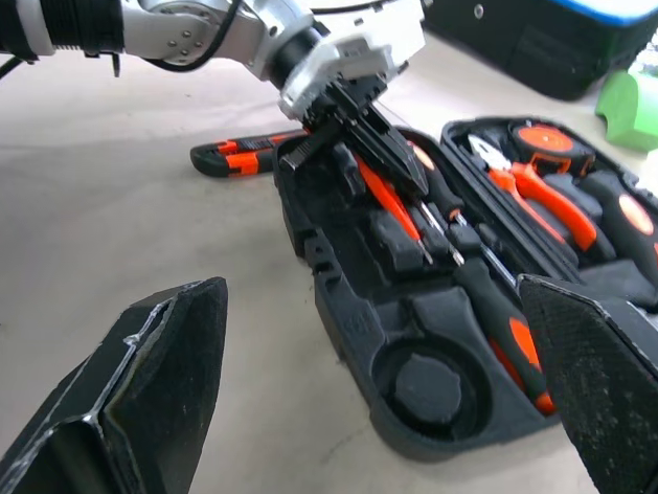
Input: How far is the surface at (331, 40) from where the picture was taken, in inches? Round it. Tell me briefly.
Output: The surface at (331, 40) sits 9 in from the camera.
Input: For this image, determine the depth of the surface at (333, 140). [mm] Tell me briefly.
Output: The range from the camera to the surface at (333, 140) is 287 mm.
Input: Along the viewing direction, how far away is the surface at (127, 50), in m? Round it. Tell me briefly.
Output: The surface at (127, 50) has a depth from the camera of 0.26 m.
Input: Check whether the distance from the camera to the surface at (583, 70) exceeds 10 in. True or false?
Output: True
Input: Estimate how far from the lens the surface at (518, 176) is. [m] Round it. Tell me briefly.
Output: The estimated depth of the surface at (518, 176) from the camera is 0.31 m.
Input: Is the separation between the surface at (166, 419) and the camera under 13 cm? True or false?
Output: True
